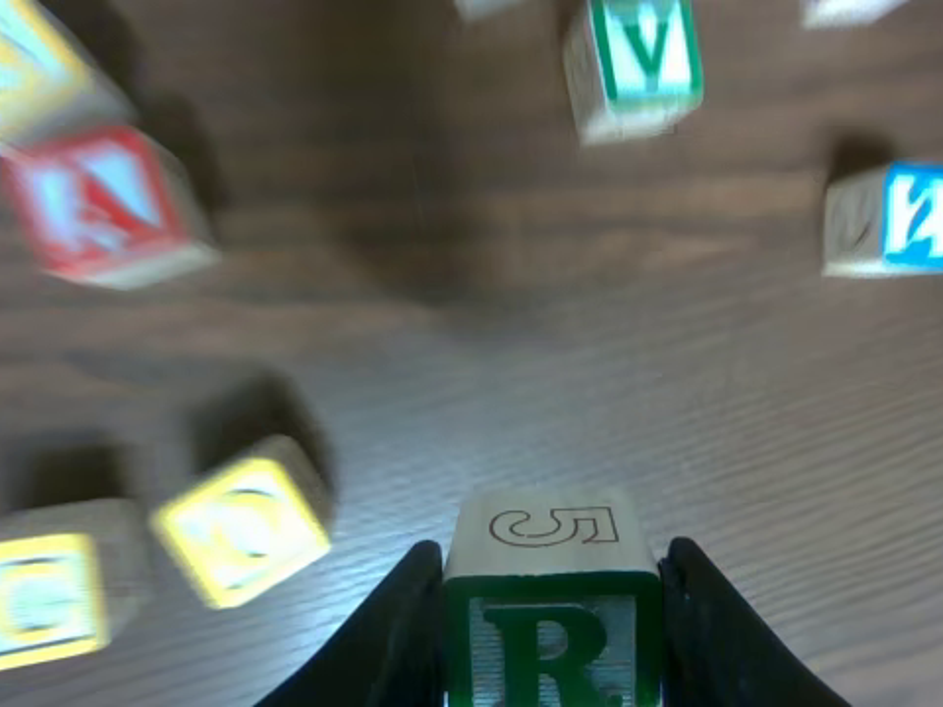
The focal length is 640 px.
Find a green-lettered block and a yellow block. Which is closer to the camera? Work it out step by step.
Green-lettered block: at (629, 52), depth ≈ 17.4 cm
Yellow block: at (14, 596), depth ≈ 14.7 cm
Comparison: 14.7 < 17.4
Closer to the camera: yellow block
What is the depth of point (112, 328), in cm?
17.5
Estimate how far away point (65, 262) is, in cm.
14.6
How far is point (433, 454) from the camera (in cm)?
19.7
